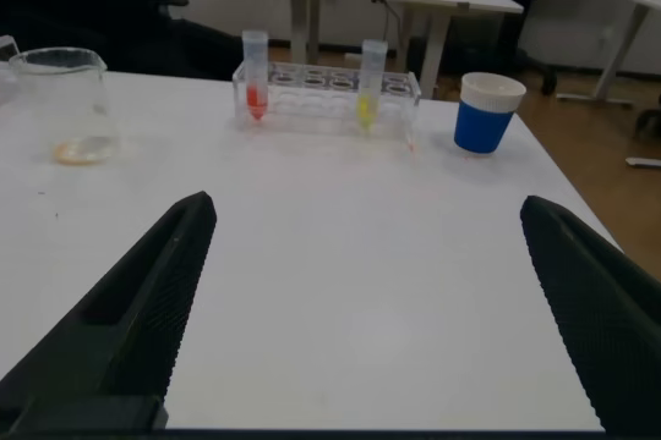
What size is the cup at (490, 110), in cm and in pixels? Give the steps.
Physical span ≈ 9.9 cm
Edge pixels: (484, 153), (495, 75)
Apparent span = √((495 - 484)² + (153 - 75)²) = 79 px
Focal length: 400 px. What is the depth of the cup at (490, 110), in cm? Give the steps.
Distance from the camera = focal length · physical span / apparent span = 400 · 9.9 / 79 = 50.1 cm
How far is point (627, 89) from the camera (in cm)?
312.7
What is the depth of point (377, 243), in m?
0.39
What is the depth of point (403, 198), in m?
0.45
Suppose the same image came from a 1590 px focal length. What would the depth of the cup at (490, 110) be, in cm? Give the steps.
Distance from the camera = focal length · physical span / apparent span = 1590 · 9.9 / 79 = 199.3 cm
